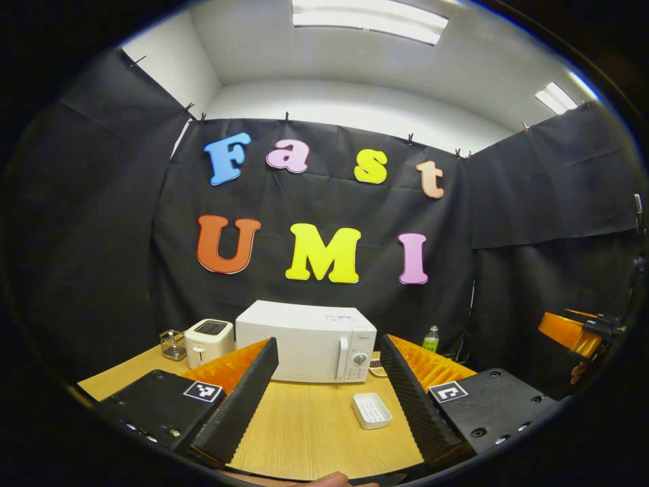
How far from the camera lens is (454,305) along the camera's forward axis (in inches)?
38.41

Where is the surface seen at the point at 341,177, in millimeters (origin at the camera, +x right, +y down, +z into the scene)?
(86, -384, 1058)

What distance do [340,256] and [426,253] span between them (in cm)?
45.1

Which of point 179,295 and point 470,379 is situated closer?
point 470,379

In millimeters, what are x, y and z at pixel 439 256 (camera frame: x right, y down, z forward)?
(606, 78, 1030)

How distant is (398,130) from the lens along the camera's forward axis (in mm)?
1206

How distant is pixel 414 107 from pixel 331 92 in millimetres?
727

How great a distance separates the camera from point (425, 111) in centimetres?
136.5

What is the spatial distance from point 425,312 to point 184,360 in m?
1.092

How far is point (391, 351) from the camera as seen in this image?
12.0 centimetres

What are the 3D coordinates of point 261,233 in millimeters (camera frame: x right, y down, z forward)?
(-292, -52, 969)

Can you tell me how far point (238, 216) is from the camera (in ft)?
3.155

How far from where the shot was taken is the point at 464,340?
36.75 inches

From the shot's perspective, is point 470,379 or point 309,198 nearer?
point 470,379

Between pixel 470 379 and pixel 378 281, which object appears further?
pixel 378 281

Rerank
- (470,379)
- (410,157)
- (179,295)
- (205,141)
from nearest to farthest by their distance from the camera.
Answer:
(470,379) < (179,295) < (205,141) < (410,157)

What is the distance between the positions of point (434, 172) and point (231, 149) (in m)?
1.178

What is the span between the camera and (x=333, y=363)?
52.0 centimetres

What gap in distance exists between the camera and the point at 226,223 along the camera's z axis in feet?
3.083

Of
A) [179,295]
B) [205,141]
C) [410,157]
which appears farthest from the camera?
[410,157]

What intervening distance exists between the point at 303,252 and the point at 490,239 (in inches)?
39.31

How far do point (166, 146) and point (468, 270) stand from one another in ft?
5.981

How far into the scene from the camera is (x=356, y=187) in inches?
41.57
